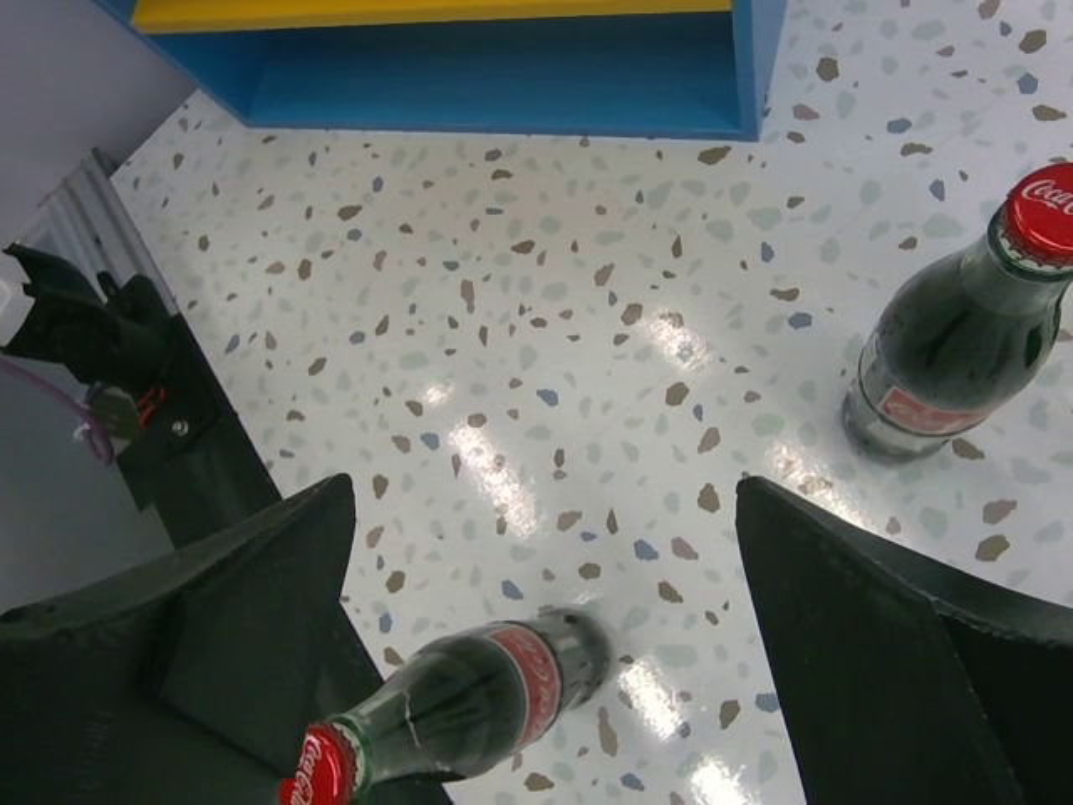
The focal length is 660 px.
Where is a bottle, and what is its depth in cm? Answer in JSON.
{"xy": [966, 334], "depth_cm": 22.6}
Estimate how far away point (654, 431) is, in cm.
47.4
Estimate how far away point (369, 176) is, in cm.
60.7
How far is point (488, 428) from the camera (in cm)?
51.6
